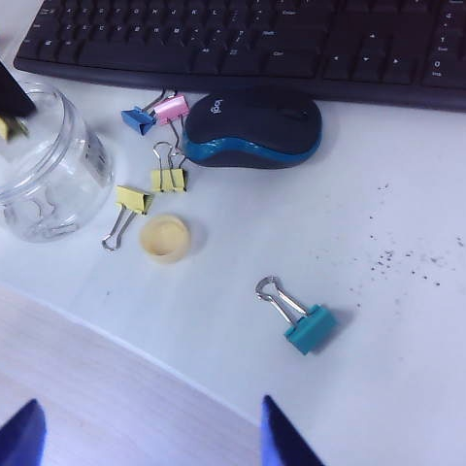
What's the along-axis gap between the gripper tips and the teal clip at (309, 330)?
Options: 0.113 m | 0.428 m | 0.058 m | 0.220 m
0.113 m
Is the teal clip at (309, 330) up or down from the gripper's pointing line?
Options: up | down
down
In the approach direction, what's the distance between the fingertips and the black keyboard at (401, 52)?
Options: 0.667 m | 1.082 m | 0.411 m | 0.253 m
0.253 m
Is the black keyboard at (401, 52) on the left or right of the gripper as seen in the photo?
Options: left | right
right
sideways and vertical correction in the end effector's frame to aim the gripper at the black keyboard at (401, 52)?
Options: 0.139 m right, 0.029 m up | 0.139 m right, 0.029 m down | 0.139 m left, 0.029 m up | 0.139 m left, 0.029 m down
0.139 m right, 0.029 m up
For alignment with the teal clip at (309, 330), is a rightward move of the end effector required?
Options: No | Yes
Yes
